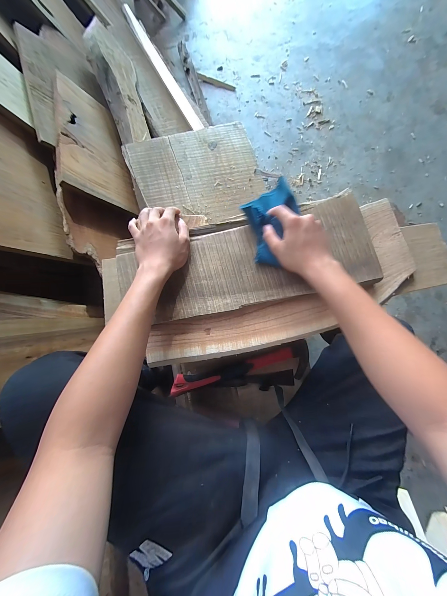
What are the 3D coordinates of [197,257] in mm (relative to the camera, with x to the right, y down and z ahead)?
(-47, -75, 394)

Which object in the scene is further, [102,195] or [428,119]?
[428,119]

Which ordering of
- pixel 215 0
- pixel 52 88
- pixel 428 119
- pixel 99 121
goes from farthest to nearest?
pixel 215 0, pixel 428 119, pixel 99 121, pixel 52 88

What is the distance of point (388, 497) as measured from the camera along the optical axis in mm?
359

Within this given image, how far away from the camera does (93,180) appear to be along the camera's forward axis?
61.5 centimetres

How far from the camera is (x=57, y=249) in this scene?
56.5 centimetres

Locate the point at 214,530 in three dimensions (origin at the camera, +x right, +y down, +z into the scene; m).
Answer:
(-0.012, 0.312, 0.287)

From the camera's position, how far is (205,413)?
50.9cm

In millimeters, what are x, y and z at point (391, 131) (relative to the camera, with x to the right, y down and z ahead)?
(825, -816, 1051)

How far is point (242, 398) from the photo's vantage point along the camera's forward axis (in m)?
0.51

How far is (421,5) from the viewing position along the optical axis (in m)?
1.23

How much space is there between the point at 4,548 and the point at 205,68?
1.68m

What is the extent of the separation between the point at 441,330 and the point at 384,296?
2.470 ft

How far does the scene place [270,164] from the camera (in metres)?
1.01

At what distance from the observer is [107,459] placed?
0.715 ft

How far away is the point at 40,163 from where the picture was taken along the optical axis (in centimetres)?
56.7

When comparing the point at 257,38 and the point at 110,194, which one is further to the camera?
the point at 257,38

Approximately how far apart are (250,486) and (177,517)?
0.356 feet

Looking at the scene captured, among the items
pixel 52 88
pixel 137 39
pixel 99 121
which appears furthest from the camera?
pixel 137 39

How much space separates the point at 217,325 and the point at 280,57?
1.56 meters

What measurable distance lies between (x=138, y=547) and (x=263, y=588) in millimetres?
190

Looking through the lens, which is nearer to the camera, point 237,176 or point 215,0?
point 237,176

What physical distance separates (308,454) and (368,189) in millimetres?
1117
